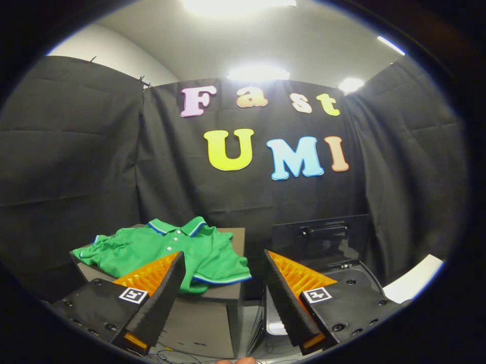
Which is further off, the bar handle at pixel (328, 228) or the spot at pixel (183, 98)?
The spot at pixel (183, 98).
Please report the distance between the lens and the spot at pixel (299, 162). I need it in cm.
103.0 cm.
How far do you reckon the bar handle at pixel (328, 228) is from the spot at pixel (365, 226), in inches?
6.5 in.
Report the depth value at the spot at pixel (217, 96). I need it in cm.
105.8 cm.
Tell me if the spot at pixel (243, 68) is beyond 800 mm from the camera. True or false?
True.
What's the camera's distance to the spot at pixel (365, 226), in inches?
17.3 in.
